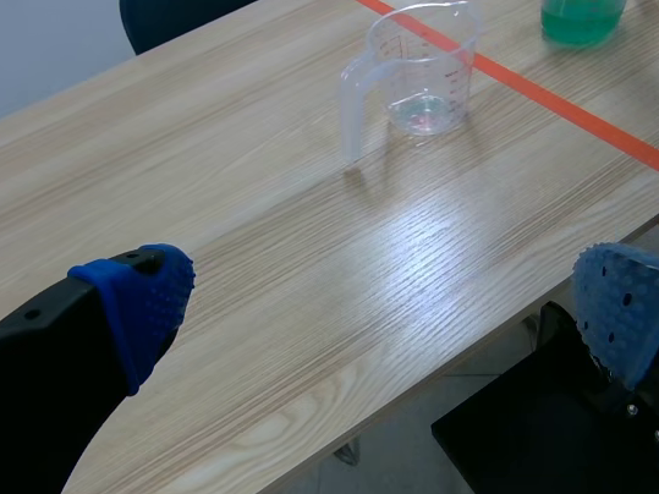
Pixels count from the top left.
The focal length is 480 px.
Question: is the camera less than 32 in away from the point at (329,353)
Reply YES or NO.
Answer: YES

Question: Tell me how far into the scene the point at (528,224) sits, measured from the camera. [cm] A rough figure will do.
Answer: approximately 35 cm

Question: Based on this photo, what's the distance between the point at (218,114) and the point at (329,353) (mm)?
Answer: approximately 321 mm

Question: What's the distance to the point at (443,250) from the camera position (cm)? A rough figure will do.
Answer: approximately 36 cm

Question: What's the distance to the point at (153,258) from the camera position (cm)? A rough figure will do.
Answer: approximately 9 cm

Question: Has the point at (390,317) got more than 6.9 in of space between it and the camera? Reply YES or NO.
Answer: YES

